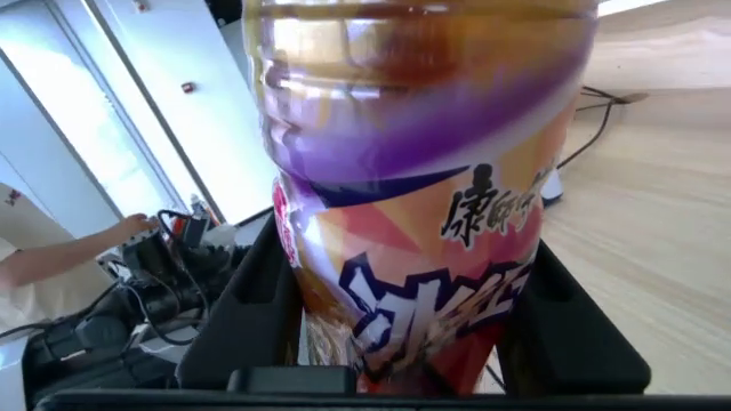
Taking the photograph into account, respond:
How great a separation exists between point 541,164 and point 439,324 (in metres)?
0.04

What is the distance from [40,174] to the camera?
2.06 meters

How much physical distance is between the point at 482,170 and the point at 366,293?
3.1cm

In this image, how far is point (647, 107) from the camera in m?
0.58

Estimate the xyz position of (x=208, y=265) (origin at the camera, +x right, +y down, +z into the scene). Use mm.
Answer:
(-207, 83, 495)

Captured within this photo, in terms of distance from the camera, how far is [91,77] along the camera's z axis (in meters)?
2.83

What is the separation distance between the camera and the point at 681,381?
0.778ft

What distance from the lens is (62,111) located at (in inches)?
107.79

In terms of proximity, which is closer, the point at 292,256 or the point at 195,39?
the point at 292,256

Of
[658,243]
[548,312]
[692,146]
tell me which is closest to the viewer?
[548,312]

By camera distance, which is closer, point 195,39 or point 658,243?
point 658,243

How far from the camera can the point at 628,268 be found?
0.33m

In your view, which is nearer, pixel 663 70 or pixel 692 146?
pixel 692 146

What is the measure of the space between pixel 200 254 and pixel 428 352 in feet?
1.55

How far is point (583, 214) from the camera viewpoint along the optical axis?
0.43 m

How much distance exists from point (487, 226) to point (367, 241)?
22 millimetres

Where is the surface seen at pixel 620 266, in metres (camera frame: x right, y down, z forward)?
(0.231, 0.058, 0.337)

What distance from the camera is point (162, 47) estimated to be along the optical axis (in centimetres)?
279.1

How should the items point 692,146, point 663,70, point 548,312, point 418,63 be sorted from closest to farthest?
point 418,63
point 548,312
point 692,146
point 663,70

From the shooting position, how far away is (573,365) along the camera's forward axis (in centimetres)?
6.7

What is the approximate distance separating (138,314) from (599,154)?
2.148ft

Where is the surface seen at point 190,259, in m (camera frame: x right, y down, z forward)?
(-0.226, 0.074, 0.483)

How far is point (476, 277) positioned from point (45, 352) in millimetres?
614
